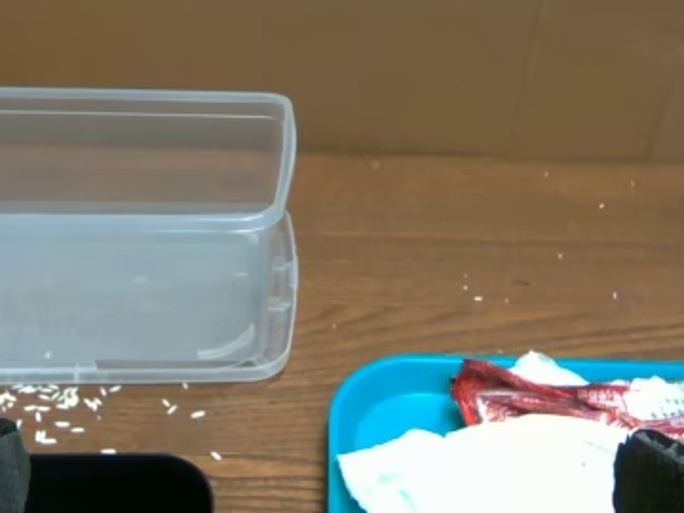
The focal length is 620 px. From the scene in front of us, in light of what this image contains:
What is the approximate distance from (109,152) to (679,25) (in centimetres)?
50.0

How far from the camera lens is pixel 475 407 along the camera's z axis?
30.5 cm

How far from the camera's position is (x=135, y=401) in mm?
324

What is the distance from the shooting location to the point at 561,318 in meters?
0.404

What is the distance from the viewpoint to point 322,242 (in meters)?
0.468

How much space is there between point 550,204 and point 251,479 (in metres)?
0.365

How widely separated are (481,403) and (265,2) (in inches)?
15.18

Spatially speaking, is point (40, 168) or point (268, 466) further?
point (40, 168)

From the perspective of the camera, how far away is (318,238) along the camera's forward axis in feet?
1.543

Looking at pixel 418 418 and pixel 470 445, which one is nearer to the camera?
pixel 470 445

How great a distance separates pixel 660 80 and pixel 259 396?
484mm

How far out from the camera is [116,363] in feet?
1.092

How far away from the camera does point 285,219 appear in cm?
31.2

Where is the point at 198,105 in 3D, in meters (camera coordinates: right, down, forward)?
(-0.095, -0.100, 0.403)

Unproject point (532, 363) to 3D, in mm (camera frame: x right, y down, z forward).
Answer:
(100, 56, 326)

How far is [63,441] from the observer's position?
0.984ft

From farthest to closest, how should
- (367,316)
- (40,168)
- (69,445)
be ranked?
1. (40,168)
2. (367,316)
3. (69,445)

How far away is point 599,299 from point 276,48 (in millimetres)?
338

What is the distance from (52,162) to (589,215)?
0.428 m

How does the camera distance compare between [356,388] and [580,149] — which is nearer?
[356,388]

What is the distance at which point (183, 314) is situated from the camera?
31.5 cm

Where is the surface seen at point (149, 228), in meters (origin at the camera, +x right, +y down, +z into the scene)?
(-0.086, -0.012, 0.273)

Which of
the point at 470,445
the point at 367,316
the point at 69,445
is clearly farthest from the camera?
the point at 367,316
